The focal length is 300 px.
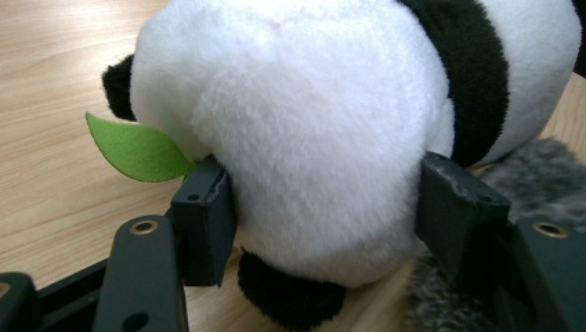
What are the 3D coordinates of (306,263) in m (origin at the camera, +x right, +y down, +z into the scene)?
(0.004, 0.033, 0.102)

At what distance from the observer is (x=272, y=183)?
0.096 m

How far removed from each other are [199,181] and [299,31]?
5.8cm

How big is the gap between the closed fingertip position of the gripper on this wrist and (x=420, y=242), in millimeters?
47

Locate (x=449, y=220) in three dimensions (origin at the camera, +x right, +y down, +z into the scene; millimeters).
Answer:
(40, 14, 76)

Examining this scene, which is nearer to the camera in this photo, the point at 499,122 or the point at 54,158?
the point at 499,122

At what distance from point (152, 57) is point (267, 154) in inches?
2.10

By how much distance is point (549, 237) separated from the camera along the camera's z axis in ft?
0.201

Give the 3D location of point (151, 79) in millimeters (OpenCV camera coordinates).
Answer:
(-49, -30, 104)

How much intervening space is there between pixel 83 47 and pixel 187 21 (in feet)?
0.570

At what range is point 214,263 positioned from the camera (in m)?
0.075

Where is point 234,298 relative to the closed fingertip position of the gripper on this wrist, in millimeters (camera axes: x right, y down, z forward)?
(-37, 59, 26)

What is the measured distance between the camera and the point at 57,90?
191 millimetres

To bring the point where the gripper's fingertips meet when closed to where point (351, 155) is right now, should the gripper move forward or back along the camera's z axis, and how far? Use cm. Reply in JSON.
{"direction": "back", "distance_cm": 1.8}

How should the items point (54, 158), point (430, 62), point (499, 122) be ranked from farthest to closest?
point (54, 158) > point (499, 122) > point (430, 62)

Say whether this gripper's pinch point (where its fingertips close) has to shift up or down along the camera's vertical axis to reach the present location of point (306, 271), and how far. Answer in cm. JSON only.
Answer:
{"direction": "down", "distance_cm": 3.5}

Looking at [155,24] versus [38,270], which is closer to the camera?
[155,24]

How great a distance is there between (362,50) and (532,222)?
67 mm

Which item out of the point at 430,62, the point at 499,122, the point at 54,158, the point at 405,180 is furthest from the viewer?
the point at 54,158

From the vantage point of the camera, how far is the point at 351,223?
0.320 ft

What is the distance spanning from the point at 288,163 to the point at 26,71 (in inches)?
8.29

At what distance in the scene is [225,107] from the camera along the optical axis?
3.79 inches

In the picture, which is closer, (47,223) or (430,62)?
(430,62)

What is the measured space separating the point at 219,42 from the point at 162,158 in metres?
0.048

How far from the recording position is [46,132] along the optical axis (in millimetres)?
171

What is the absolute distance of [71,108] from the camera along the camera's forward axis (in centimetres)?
18.5

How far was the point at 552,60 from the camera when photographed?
0.412 ft
